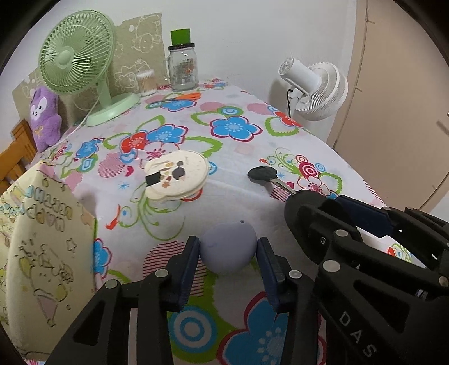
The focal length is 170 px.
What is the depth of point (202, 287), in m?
0.120
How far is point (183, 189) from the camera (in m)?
0.171
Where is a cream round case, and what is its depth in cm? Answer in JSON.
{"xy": [177, 175], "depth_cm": 18.2}
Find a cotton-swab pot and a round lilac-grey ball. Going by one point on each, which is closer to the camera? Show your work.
Cotton-swab pot: pixel (146, 83), depth ≈ 38.1 cm
Round lilac-grey ball: pixel (229, 247), depth ≈ 11.3 cm
Compare the depths: 11.3 < 38.1
Closer: round lilac-grey ball
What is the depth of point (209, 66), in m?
0.483
